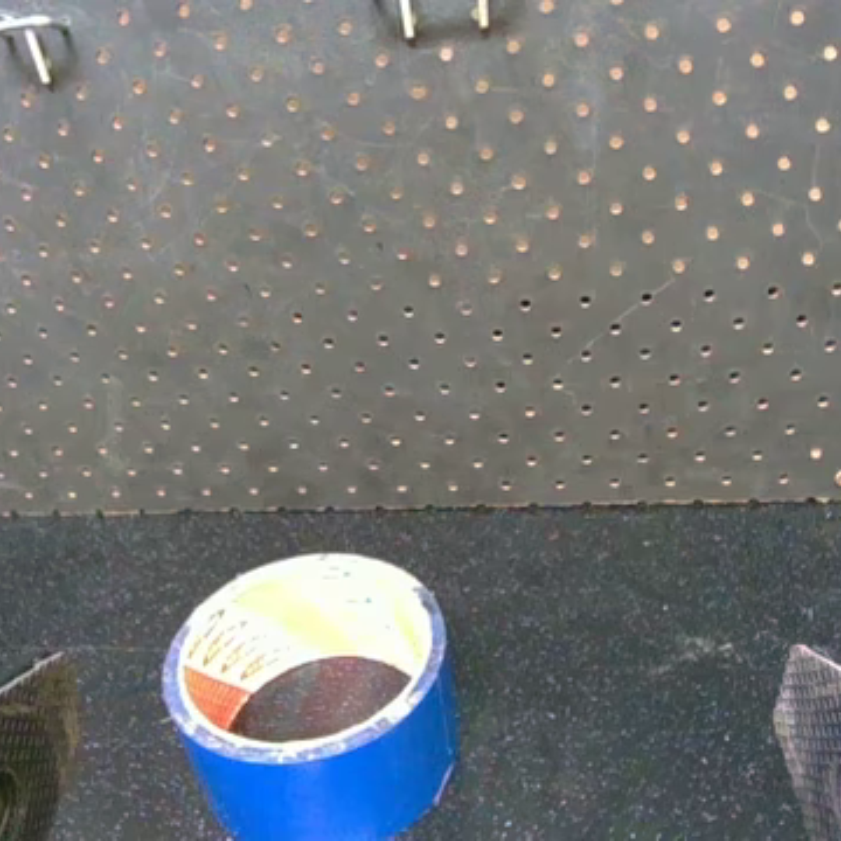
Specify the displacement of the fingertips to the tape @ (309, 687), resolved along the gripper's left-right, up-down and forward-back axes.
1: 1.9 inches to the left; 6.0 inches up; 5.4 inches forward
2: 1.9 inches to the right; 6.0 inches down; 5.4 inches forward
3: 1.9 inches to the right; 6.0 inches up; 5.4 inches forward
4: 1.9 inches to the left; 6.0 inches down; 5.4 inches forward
4
